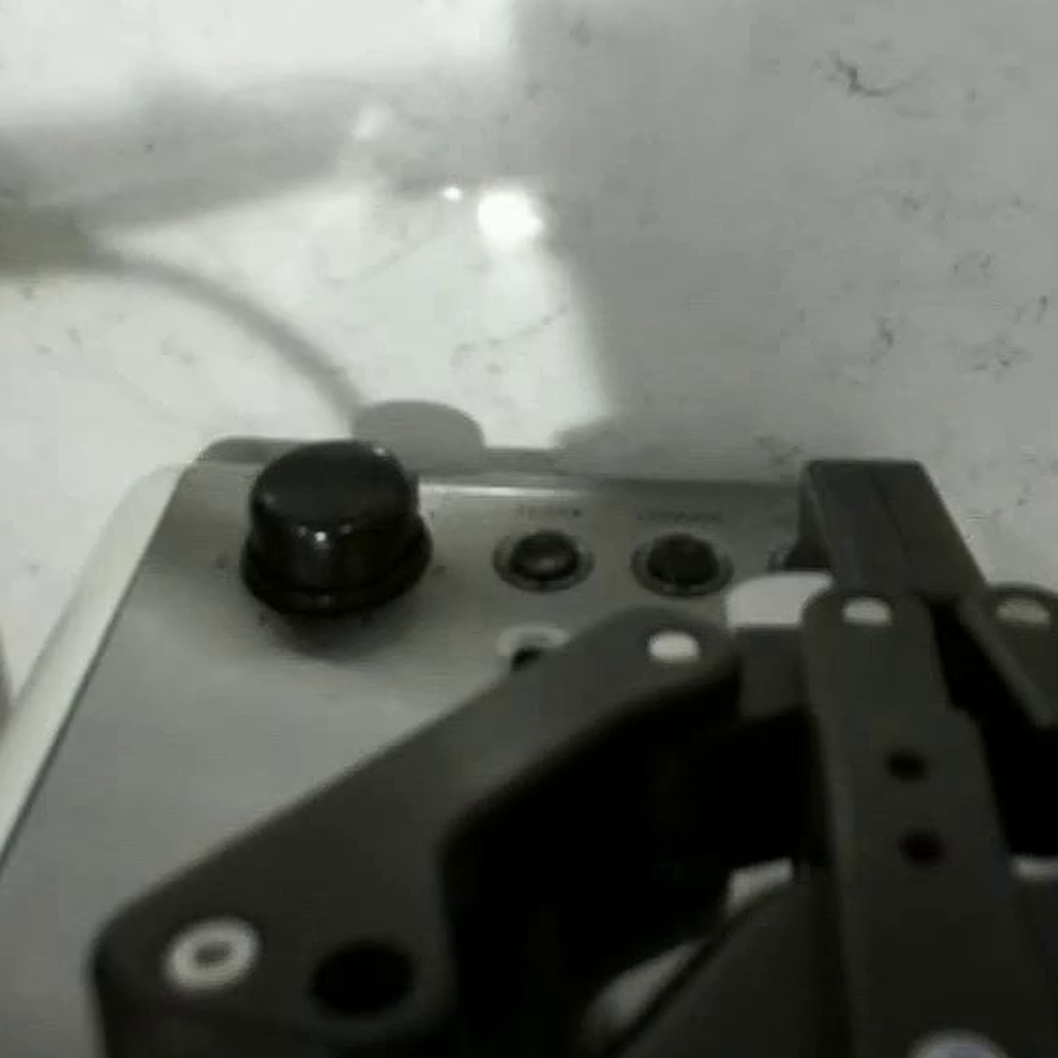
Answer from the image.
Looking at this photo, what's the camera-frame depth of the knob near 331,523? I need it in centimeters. 20.6 centimeters.
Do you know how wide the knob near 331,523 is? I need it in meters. 0.027 meters.
